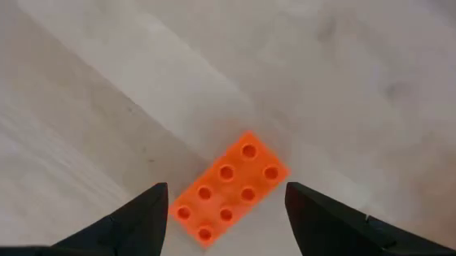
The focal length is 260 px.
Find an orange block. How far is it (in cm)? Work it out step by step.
Position in the image: (247, 171)
Edges: (185, 229), (270, 150)
Span in pixels = √((270 − 185)² + (229 − 150)²) = 116 px
True span ≈ 6.1 cm
Distance = focal length × true span ÷ span in pixels = 260 × 6.1 ÷ 116 = 13.7 cm
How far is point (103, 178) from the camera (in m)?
0.17
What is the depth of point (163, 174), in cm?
16.2
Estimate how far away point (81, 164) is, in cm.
16.8
